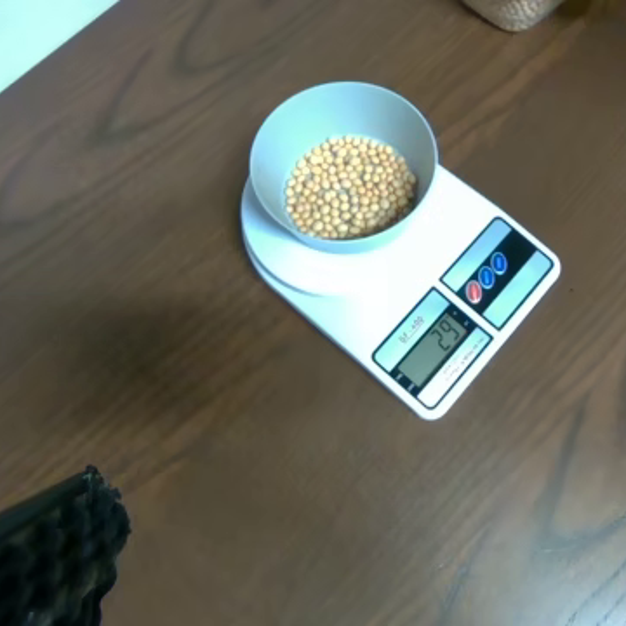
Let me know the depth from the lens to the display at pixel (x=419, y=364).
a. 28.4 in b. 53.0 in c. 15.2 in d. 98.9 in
c. 15.2 in
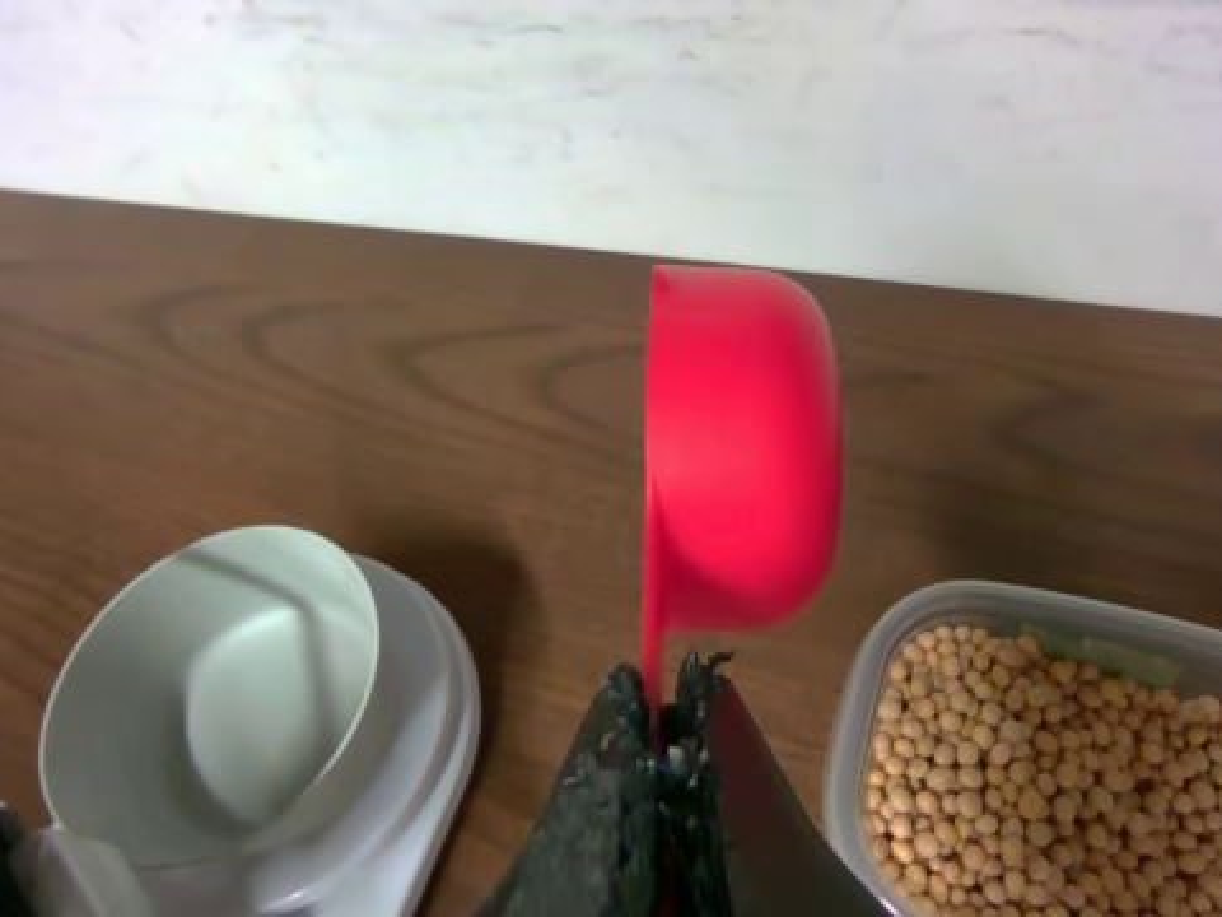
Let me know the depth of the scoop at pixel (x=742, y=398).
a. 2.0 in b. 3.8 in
b. 3.8 in
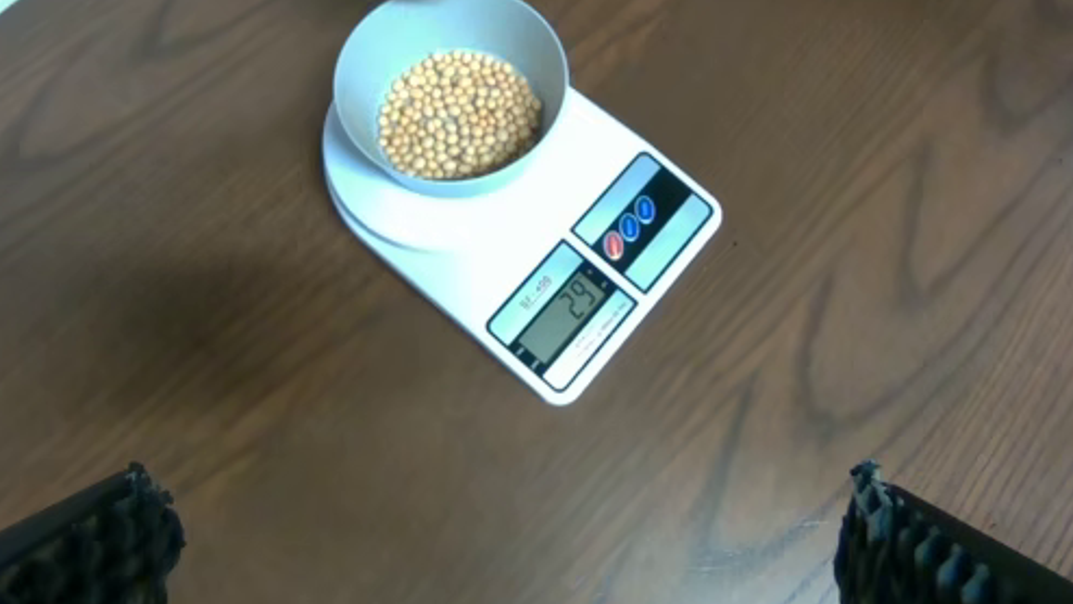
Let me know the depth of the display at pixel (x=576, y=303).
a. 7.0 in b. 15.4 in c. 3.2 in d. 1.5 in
b. 15.4 in
